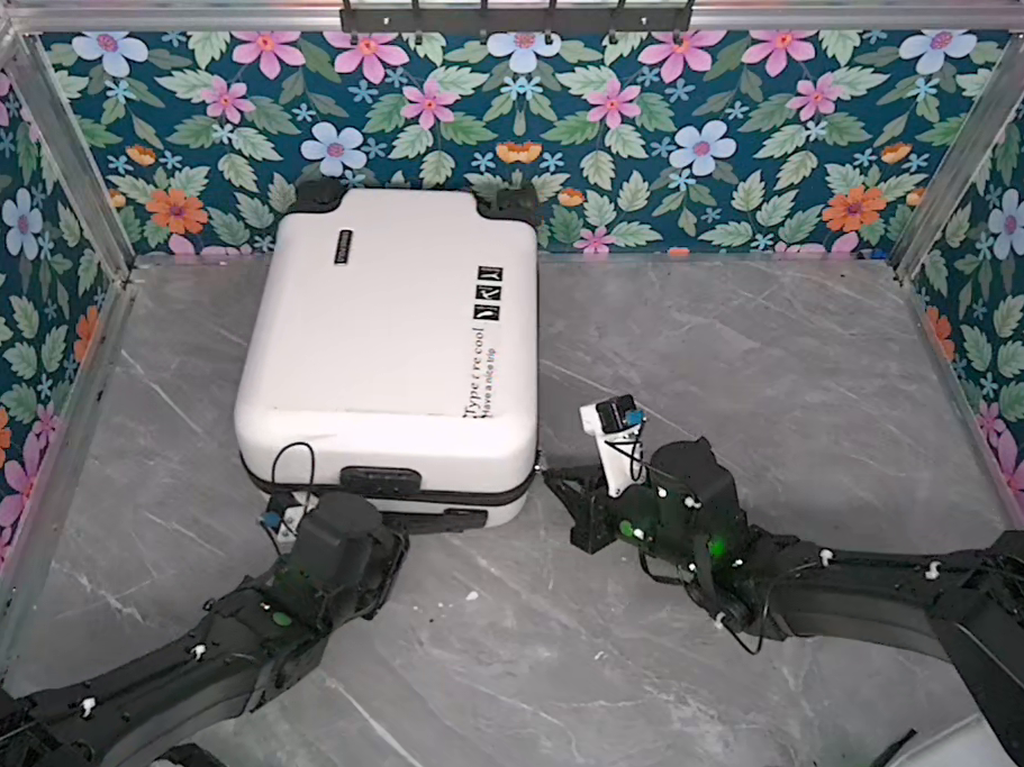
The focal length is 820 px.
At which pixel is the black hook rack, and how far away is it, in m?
(414, 19), 0.936 m
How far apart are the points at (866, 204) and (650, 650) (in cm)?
71.7
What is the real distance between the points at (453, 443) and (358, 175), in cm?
49.7
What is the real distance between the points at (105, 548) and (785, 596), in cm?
72.8
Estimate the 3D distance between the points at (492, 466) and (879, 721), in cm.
46.8
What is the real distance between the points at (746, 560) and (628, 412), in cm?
16.5
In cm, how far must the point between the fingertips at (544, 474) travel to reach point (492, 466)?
8.4
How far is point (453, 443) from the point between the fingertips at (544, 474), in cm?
13.1
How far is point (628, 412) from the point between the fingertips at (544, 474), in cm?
14.6
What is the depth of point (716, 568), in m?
0.710
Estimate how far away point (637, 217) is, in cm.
120.7
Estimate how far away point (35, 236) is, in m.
1.058
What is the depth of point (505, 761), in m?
0.800
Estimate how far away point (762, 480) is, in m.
0.996
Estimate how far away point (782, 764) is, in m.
0.800
